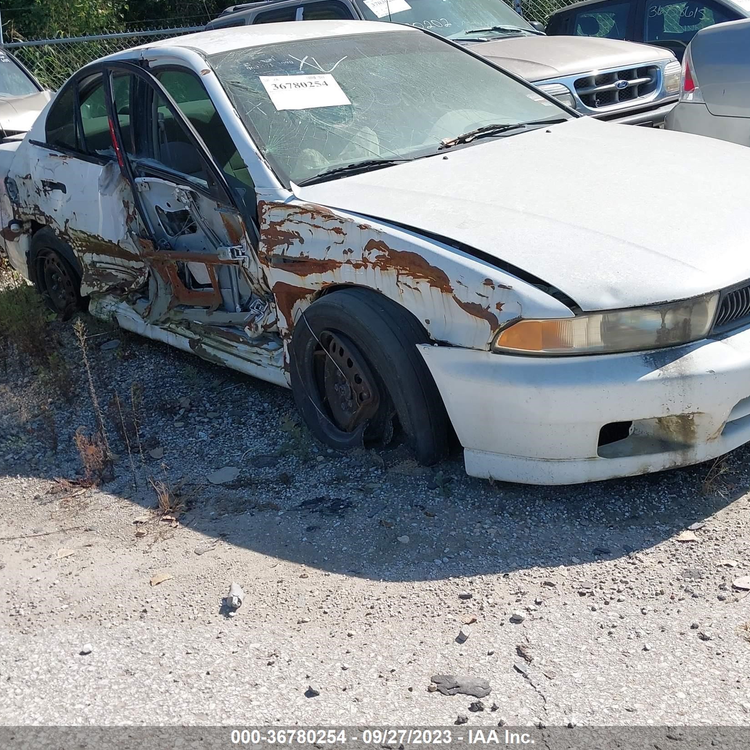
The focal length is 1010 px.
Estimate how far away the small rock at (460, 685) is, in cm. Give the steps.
Opposite edges: (432, 683), (490, 688)
Actual size: about 15.6 cm
Size in the image = sqrt((490 - 432)^2 + (688 - 683)^2) = 58 px
Depth = focal length * actual size / size in the image = 1010 * 15.6 / 58 = 271.7 cm
